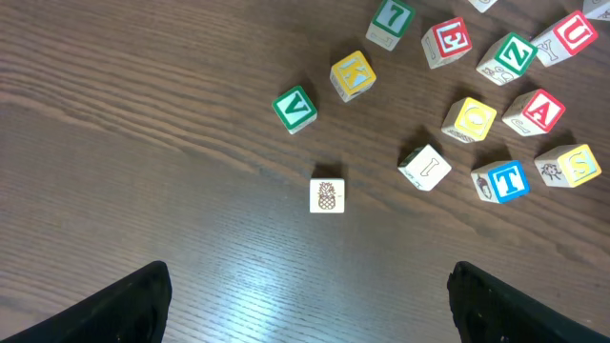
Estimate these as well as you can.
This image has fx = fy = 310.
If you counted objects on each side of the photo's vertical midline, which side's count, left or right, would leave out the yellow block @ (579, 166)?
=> left
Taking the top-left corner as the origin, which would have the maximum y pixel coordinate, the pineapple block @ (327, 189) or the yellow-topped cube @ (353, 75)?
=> the pineapple block
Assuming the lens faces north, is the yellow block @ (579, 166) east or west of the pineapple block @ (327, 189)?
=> east
